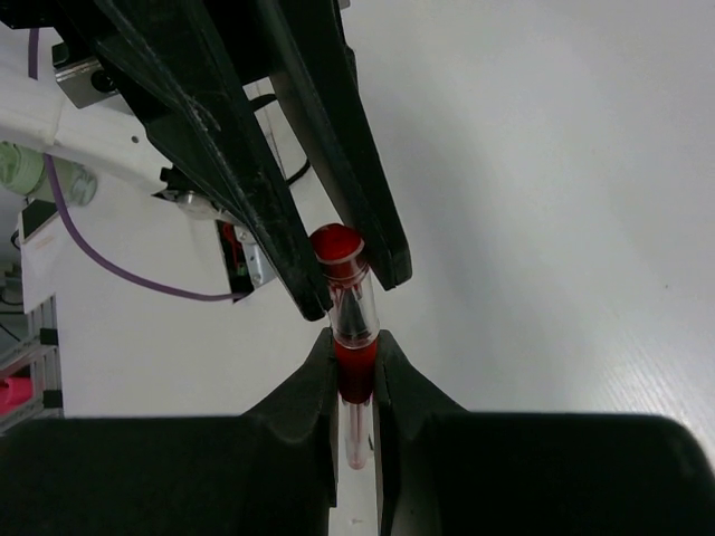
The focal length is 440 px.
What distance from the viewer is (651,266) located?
37.1 centimetres

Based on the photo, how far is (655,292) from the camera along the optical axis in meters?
0.37

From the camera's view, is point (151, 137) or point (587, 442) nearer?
point (587, 442)

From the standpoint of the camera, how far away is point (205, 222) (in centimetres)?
63.1

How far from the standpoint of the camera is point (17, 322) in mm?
1095

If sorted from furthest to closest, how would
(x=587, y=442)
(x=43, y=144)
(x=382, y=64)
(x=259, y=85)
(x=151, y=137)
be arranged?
(x=259, y=85) → (x=382, y=64) → (x=43, y=144) → (x=151, y=137) → (x=587, y=442)

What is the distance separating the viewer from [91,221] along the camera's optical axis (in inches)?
30.12

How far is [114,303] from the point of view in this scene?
2.269 ft

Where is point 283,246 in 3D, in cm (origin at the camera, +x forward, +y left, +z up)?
(7.2, 1.3, 0.4)

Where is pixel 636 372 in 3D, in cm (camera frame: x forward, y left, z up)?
(36.1, -22.5, -8.2)

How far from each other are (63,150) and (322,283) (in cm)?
41.0

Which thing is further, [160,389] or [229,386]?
[160,389]

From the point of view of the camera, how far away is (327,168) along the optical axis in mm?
71

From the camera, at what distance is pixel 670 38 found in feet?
1.31

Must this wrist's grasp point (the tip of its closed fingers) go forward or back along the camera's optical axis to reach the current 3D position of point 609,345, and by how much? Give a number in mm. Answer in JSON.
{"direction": "forward", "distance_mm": 225}

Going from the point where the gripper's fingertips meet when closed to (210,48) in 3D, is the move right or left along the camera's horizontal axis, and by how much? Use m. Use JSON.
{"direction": "left", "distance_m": 0.020}

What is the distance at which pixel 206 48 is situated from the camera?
6.4 cm

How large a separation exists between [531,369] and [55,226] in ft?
2.82

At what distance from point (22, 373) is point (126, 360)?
0.951ft

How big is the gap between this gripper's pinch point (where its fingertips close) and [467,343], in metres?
0.30

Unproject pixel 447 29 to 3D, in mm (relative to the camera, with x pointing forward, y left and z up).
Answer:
(510, -96, 285)

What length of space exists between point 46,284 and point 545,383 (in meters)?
0.85

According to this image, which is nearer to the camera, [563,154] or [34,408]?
[563,154]

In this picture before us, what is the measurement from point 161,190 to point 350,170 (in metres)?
0.42

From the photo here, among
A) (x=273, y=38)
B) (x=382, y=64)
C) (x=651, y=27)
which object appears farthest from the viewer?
(x=382, y=64)

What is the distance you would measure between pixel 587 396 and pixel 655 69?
303 mm

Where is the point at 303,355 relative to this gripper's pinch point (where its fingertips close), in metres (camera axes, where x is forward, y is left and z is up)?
(0.362, 0.069, -0.074)
